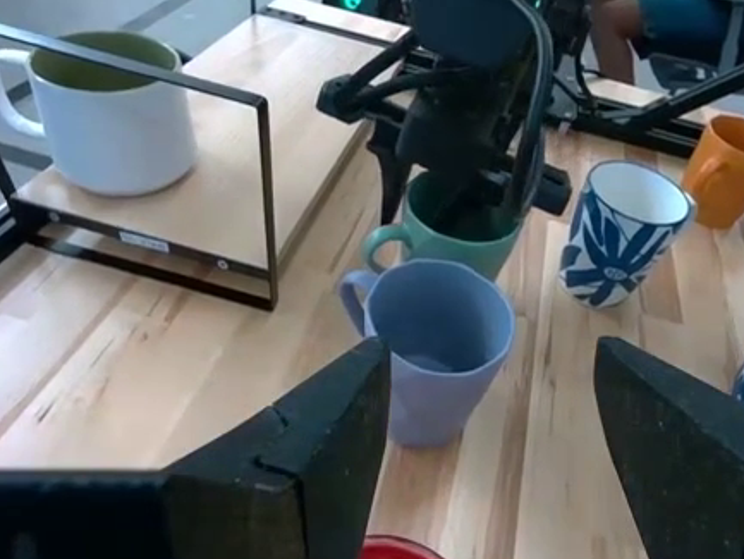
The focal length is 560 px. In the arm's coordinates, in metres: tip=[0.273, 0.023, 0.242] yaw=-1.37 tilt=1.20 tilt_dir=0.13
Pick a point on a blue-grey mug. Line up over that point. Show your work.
Blue-grey mug: at (433, 307)
Where the gripper would land: below the image
Offset right in the image ≈ 0.008 m
Offset up in the image ≈ 0.192 m
Image right, in the arm's axes = (cos(yaw), sin(yaw)) = (cos(-1.37), sin(-1.37)) = (0.199, -0.980)
Image up, in the arm's axes = (-sin(yaw), cos(yaw)) = (0.980, 0.199)
Move = offset right × image right + offset up × image up = 0.008 × (0.199, -0.980) + 0.192 × (0.980, 0.199) = (0.190, 0.030) m
Goal = tip + move = (0.273, 0.023) + (0.190, 0.030) = (0.463, 0.053) m
Distance to move = √(0.190² + 0.030²) = 0.192 m
Lined up before the move (within 0.02 m)? 0.192 ≥ 0.02, so no
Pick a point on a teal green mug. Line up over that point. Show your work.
Teal green mug: at (475, 243)
Where the gripper would land: below the image
Offset right in the image ≈ 0.031 m
Offset up in the image ≈ 0.220 m
Image right, in the arm's axes = (cos(yaw), sin(yaw)) = (cos(-1.37), sin(-1.37)) = (0.199, -0.980)
Image up, in the arm's axes = (-sin(yaw), cos(yaw)) = (0.980, 0.199)
Move = offset right × image right + offset up × image up = 0.031 × (0.199, -0.980) + 0.220 × (0.980, 0.199) = (0.222, 0.013) m
Goal = tip + move = (0.273, 0.023) + (0.222, 0.013) = (0.495, 0.036) m
Distance to move = √(0.222² + 0.013²) = 0.222 m
Lined up before the move (within 0.02 m)? 0.222 ≥ 0.02, so no
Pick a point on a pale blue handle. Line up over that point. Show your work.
Pale blue handle: at (361, 279)
Where the gripper would land: below the image
Offset right in the image ≈ -0.041 m
Offset up in the image ≈ 0.190 m
Image right, in the arm's axes = (cos(yaw), sin(yaw)) = (cos(-1.37), sin(-1.37)) = (0.199, -0.980)
Image up, in the arm's axes = (-sin(yaw), cos(yaw)) = (0.980, 0.199)
Move = offset right × image right + offset up × image up = -0.041 × (0.199, -0.980) + 0.190 × (0.980, 0.199) = (0.178, 0.078) m
Goal = tip + move = (0.273, 0.023) + (0.178, 0.078) = (0.451, 0.101) m
Distance to move = √(0.178² + 0.078²) = 0.194 m
Lined up before the move (within 0.02 m)? 0.194 ≥ 0.02, so no
